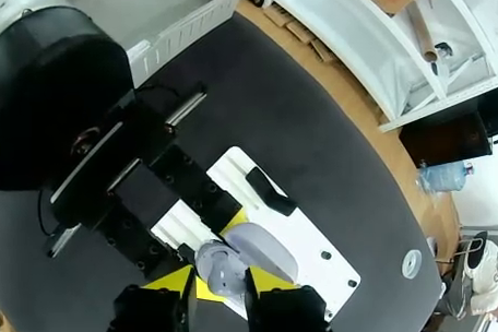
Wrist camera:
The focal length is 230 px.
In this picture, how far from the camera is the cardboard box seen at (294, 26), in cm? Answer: about 118cm
